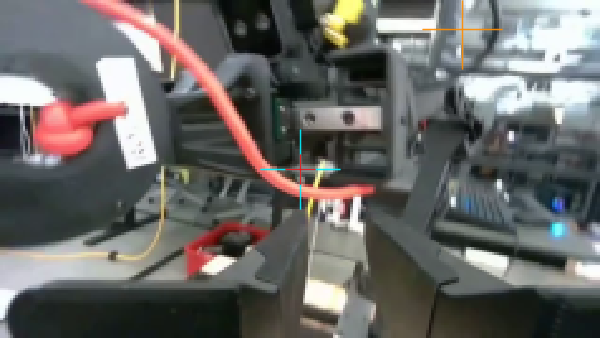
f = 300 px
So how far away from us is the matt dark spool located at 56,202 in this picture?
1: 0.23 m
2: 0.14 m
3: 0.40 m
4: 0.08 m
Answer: 4
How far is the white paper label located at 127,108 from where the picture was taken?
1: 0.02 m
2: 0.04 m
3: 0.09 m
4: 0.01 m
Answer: 3
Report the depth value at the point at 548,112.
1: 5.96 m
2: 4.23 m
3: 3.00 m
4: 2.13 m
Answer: 3
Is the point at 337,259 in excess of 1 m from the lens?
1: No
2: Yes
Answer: 2
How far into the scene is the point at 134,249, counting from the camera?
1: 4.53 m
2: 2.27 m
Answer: 2
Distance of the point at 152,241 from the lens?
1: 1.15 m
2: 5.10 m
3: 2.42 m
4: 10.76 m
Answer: 3
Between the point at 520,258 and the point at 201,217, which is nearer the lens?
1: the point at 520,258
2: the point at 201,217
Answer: 1
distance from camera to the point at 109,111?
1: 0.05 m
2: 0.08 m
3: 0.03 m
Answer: 2
